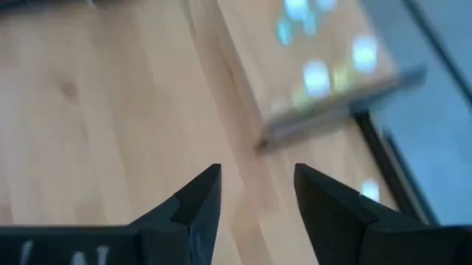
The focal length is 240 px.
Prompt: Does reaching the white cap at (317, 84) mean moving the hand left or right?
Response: For the white cap at (317, 84), it's right.

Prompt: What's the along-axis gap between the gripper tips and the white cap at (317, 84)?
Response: About 6.4 in.

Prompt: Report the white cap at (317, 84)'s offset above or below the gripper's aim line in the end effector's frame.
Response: Roughly 0.5 in up.

